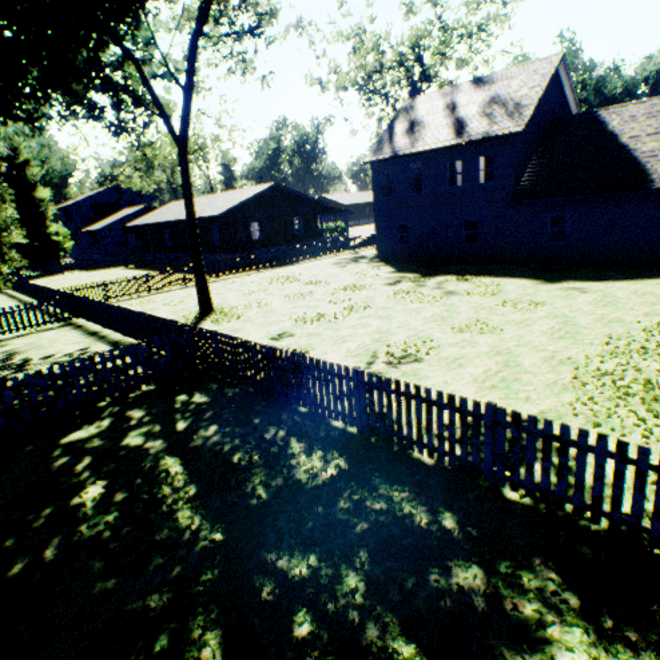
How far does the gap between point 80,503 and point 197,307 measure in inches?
595

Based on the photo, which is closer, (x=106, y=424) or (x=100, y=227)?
(x=106, y=424)

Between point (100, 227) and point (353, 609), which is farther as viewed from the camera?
point (100, 227)

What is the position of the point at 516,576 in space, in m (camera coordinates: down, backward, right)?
(2.70, -4.71, 2.03)

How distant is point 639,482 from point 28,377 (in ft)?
36.0

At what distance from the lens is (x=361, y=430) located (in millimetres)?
7899

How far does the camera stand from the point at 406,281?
73.9ft

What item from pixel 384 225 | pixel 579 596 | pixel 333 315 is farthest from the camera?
pixel 384 225

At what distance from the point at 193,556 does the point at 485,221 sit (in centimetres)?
2492

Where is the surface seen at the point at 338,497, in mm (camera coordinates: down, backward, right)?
(2465, -6273, 120)

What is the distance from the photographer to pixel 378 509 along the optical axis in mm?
5844

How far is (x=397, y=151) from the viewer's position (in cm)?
2881

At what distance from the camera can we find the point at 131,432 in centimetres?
887

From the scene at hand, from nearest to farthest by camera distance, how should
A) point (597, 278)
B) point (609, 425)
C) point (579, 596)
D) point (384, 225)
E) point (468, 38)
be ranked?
point (579, 596) → point (609, 425) → point (597, 278) → point (384, 225) → point (468, 38)

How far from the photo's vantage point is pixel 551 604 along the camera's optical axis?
4387 mm

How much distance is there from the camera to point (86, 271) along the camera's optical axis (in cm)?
4722

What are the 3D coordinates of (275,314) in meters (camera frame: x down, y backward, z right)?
(-0.64, -18.02, -2.31)

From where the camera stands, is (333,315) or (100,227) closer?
(333,315)

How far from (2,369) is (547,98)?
30.4 metres

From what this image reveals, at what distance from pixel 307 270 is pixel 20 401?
22.5m

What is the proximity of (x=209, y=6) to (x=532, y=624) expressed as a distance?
62.4ft

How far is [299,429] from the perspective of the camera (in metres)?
8.24

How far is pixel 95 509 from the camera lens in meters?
6.50
